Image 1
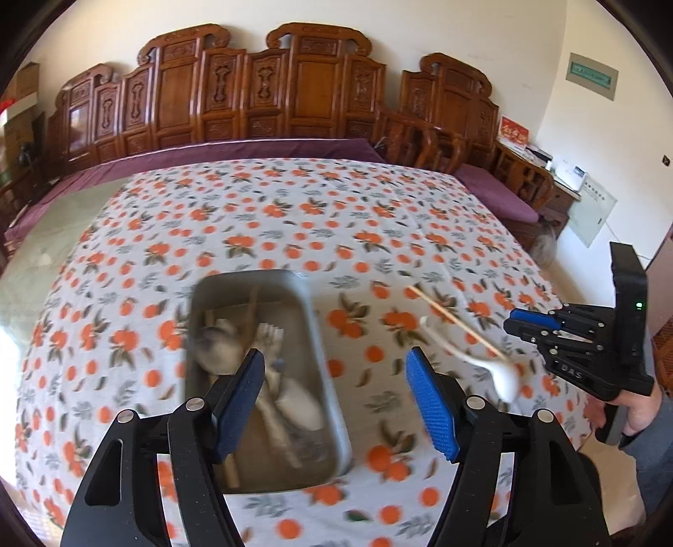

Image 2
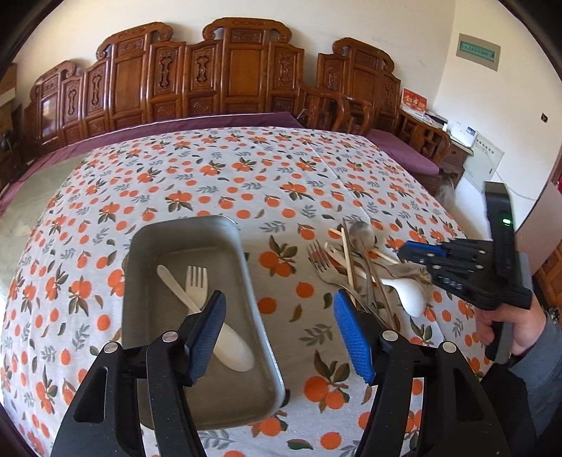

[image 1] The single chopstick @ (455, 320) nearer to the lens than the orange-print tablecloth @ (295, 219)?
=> yes
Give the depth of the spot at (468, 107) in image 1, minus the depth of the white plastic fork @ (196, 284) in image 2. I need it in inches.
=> 35.3
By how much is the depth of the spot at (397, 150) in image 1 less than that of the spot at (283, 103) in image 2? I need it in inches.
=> 7.1
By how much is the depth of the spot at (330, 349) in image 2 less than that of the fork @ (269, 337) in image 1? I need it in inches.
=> 1.9
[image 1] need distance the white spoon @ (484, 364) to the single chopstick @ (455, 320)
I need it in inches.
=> 3.0
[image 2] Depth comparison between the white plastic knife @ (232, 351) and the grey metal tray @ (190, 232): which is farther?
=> grey metal tray
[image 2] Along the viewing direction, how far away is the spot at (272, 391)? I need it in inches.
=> 6.4
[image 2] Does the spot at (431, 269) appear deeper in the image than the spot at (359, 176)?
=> no
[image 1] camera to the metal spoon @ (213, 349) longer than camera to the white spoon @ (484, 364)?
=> no
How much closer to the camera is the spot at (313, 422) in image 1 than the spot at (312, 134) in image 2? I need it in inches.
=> 16.6
